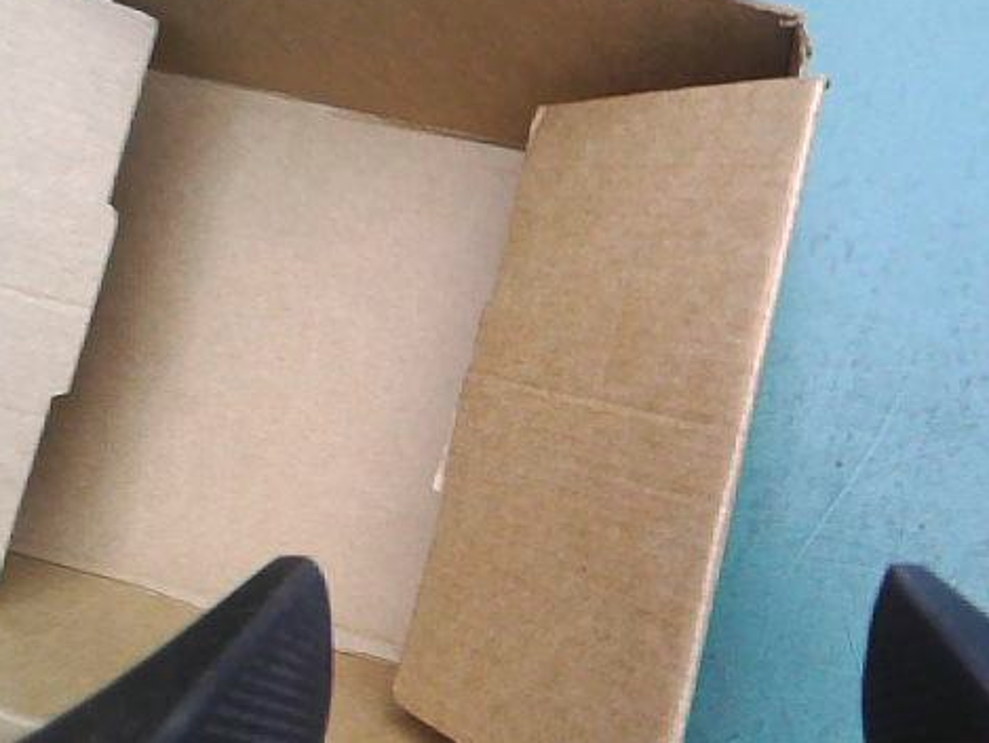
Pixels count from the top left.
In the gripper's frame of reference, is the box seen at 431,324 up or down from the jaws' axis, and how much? down 0.043 meters
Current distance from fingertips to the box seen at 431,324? 0.250 meters
